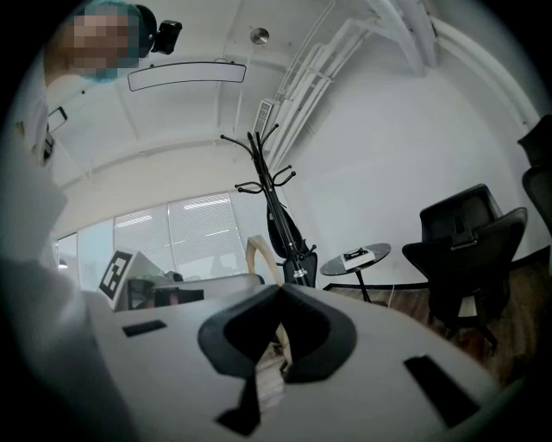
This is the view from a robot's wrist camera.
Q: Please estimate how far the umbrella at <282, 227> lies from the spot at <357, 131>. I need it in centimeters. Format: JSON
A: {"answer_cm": 170}
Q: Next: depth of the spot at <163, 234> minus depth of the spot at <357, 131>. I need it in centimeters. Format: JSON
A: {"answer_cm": 28}
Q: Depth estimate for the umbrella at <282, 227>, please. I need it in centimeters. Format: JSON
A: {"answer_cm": 53}
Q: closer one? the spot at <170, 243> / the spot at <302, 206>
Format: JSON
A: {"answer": "spot at <170, 243>"}
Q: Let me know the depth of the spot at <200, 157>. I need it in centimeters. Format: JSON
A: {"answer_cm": 219}
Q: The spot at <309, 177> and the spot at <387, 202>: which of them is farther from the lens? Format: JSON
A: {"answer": "spot at <309, 177>"}
